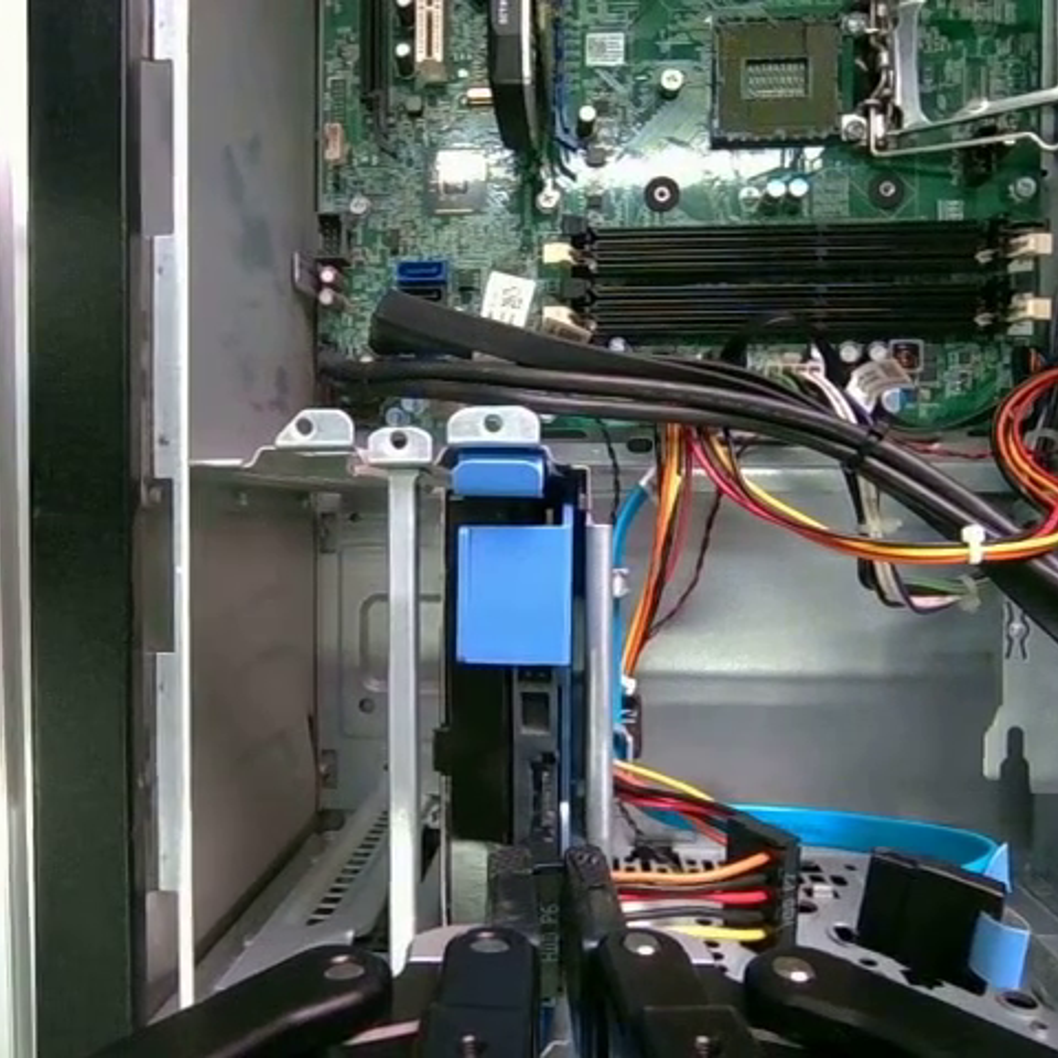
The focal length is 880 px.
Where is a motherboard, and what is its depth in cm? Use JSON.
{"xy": [651, 175], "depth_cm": 29.7}
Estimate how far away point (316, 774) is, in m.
0.31
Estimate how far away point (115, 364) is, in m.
0.15
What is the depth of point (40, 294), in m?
0.15
